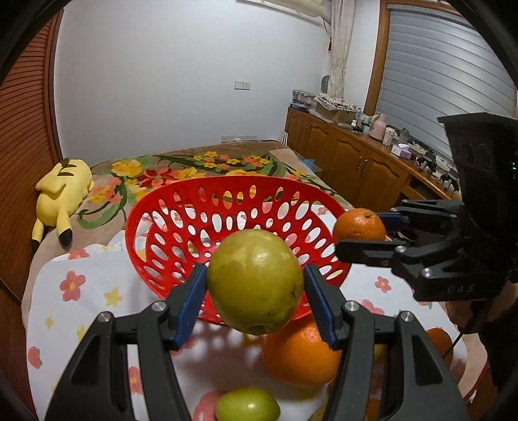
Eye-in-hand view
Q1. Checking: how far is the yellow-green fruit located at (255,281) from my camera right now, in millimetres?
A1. ~93 millimetres.

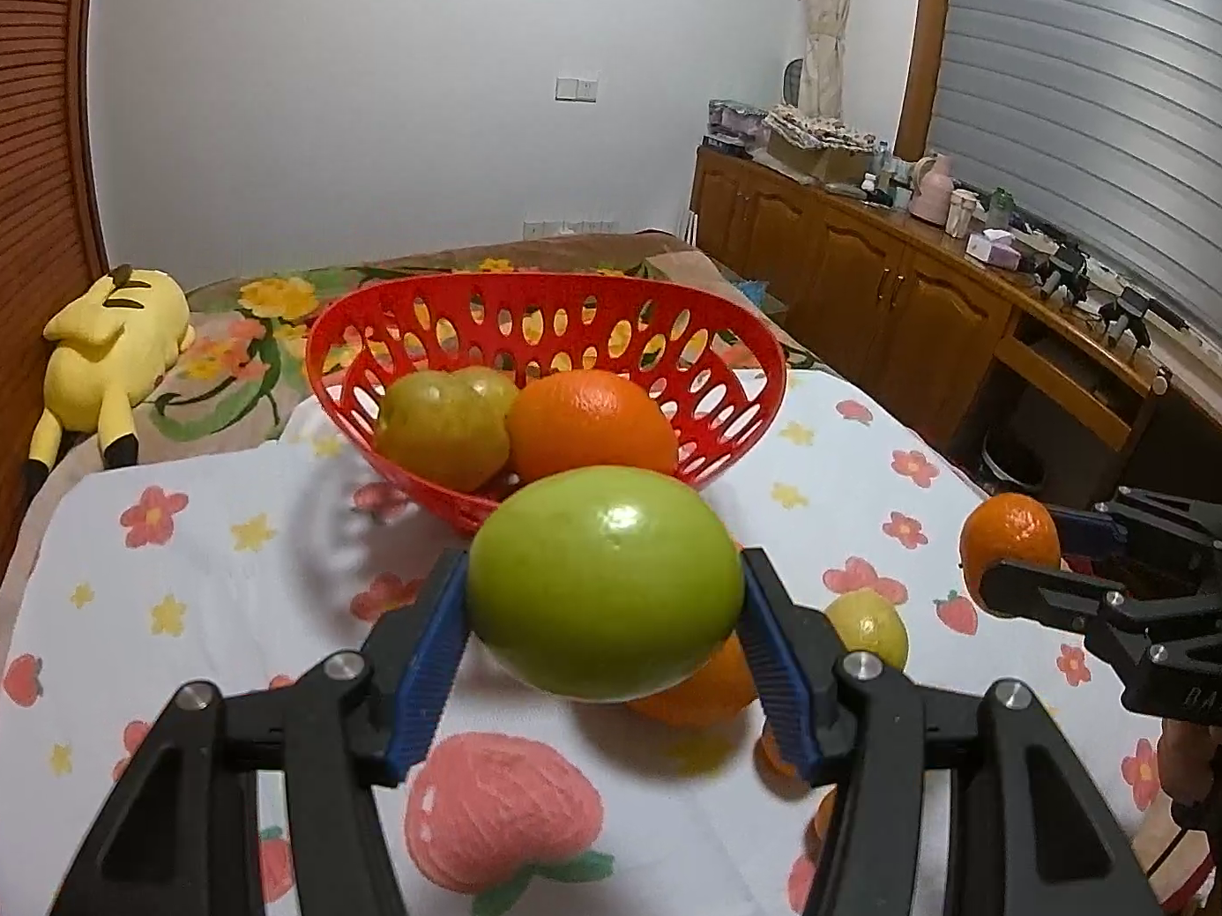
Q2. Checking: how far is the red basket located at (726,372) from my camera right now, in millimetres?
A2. ~318 millimetres.

